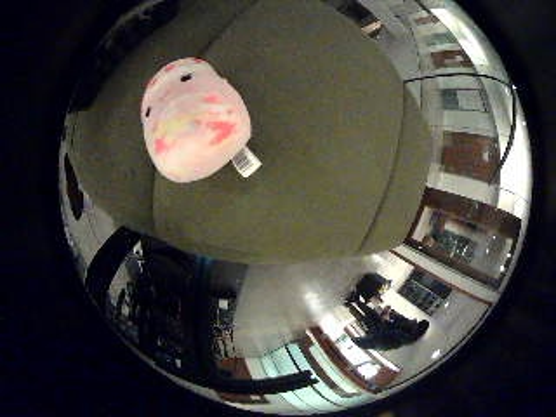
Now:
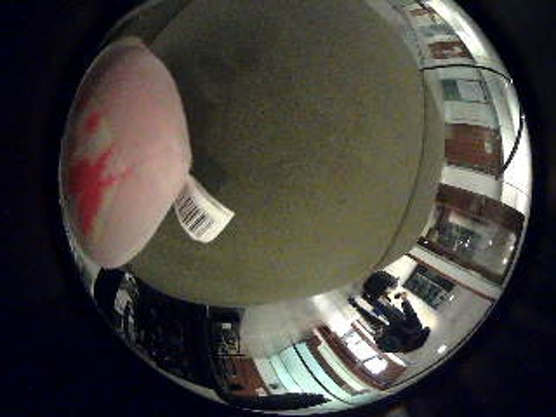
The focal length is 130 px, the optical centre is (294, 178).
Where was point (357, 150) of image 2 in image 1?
[331, 142]
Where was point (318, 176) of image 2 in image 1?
[305, 154]
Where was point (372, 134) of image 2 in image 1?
[343, 132]
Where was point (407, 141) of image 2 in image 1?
[378, 140]
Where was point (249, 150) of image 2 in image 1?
[268, 136]
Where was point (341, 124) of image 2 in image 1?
[320, 125]
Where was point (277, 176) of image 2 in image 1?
[282, 151]
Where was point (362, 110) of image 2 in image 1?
[336, 117]
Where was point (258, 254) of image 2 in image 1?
[266, 201]
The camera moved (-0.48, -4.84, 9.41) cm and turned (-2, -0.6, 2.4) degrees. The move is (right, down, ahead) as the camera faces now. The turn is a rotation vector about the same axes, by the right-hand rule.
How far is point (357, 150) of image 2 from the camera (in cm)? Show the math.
In image 1: (331, 142)
Lens distortion: small
Without the rotation = (331, 142) rotated by (2, 0.6, -2.4) degrees = (331, 135)
Shift in x = 331 - 357 = -26 px
Pixels from centre = 331 - 294 = 37 px
Depth = (focal length * move right - pixels from centre * move ahead) / shift = (130 * (-0.48) - 37 * 9.41) / (-26) = (-62.4 - 348.17) / (-26) = -410.57 / (-26) = 15.8 cm
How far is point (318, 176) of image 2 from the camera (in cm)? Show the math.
In image 1: (305, 154)
Lens distortion: small
Without the rotation = (305, 154) rotated by (2, 0.6, -2.4) degrees = (305, 149)
Shift in y = 149 - 176 = -27 px
Pixels from centre = 149 - 178 = -29 px
Depth = (focal length * move down - pixels from centre * move ahead) / shift = (130 * (-4.84) - (-29) * 9.41) / (-27) = (-629.2 - (-272.89)) / (-27) = -356.31 / (-27) = 13.2 cm
